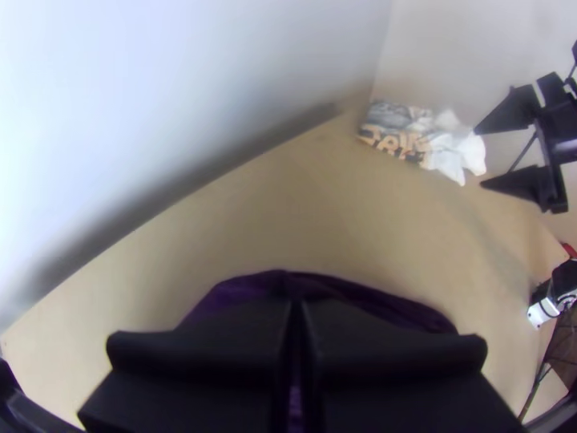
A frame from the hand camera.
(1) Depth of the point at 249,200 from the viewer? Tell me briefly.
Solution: Maybe 0.511m.
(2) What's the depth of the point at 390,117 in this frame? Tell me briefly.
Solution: I'd say 0.601m.
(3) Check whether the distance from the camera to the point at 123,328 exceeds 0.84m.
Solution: No.
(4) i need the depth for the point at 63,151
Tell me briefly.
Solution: About 0.420m from the camera.
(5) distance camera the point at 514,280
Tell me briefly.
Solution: 0.427m.
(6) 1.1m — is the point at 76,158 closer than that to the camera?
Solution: Yes.
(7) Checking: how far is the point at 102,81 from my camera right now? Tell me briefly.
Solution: 0.394m or so.
